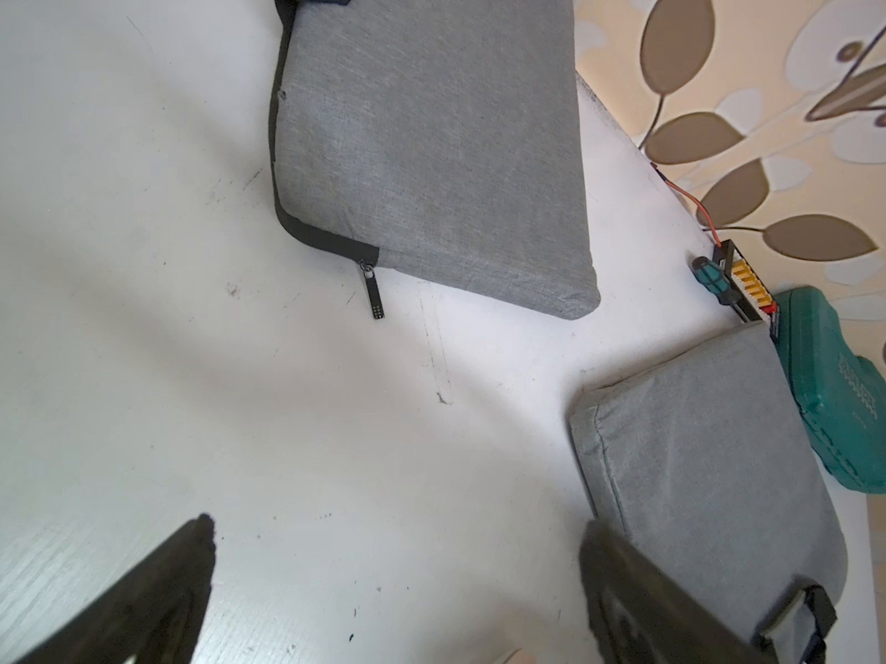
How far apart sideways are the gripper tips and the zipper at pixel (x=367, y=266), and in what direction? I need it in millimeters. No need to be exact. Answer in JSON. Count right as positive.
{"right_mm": -20}

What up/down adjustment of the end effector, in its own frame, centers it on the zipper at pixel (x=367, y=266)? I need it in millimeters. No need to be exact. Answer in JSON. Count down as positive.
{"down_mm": -10}

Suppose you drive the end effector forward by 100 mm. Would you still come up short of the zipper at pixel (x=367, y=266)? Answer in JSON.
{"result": true}

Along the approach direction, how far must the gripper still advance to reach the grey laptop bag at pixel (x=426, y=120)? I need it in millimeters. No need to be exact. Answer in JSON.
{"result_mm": 239}

